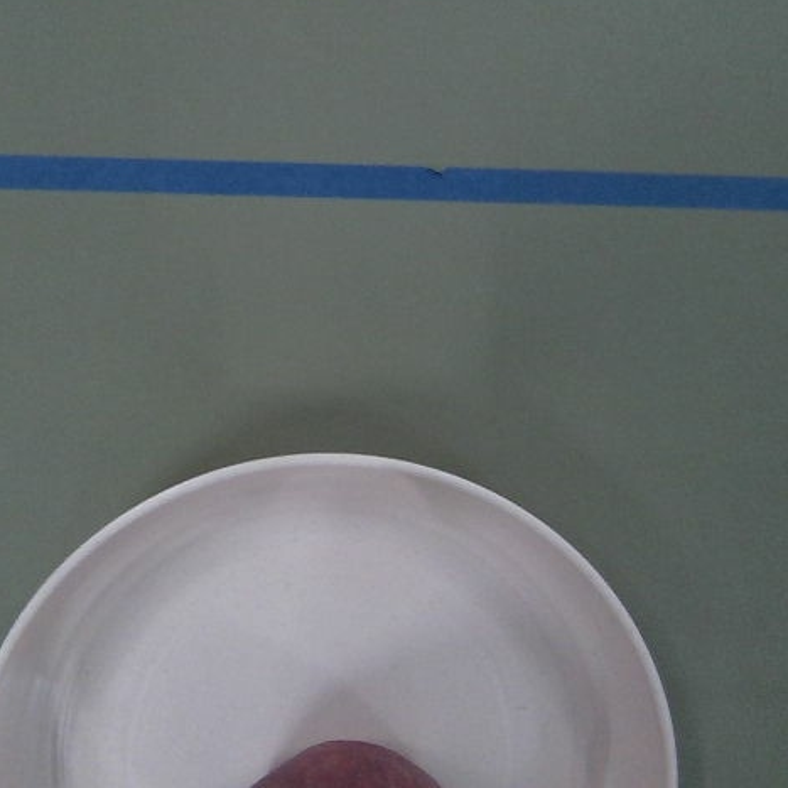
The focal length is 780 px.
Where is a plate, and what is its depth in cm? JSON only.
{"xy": [286, 603], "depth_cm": 23.2}
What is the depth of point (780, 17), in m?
0.228
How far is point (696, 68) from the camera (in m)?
0.229
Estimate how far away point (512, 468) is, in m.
0.238
